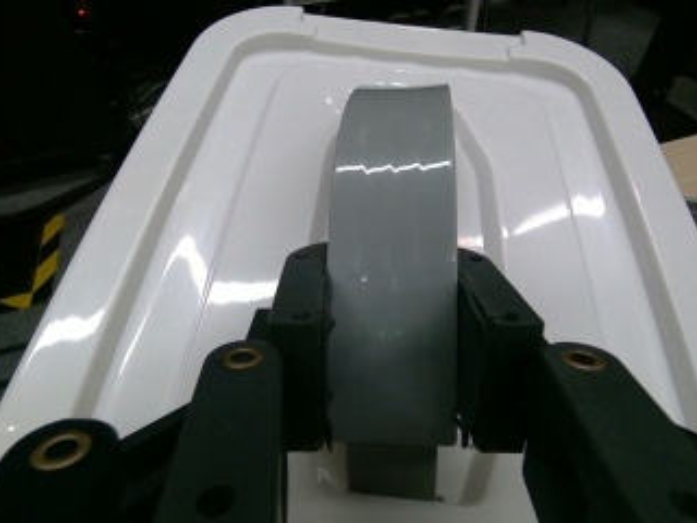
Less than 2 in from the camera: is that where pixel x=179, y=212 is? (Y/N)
N
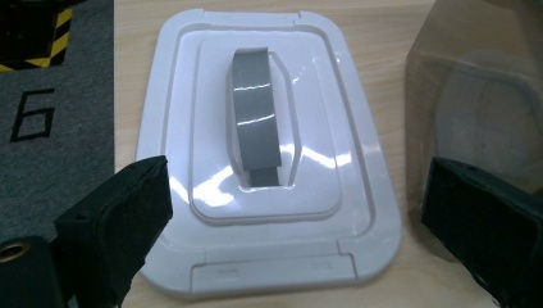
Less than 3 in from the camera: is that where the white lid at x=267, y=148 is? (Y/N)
N
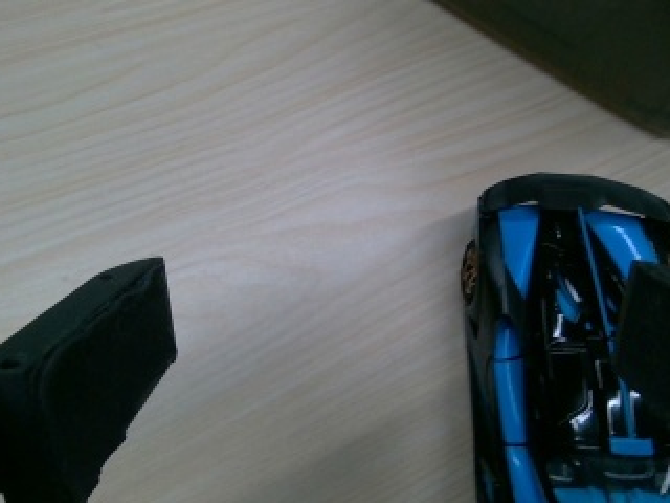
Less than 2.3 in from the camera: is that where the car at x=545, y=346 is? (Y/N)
N
